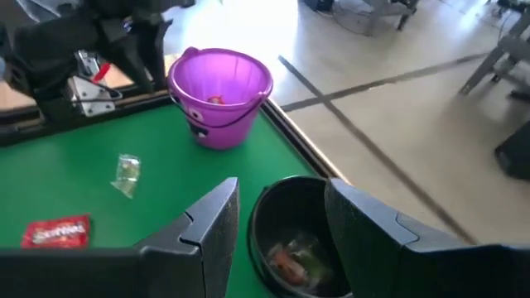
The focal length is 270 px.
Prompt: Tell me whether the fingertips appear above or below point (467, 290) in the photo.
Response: Above.

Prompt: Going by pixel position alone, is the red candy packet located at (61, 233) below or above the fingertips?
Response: Below.

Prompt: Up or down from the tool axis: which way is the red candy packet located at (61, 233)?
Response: Down.

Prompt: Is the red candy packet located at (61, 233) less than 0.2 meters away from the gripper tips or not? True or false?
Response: False.

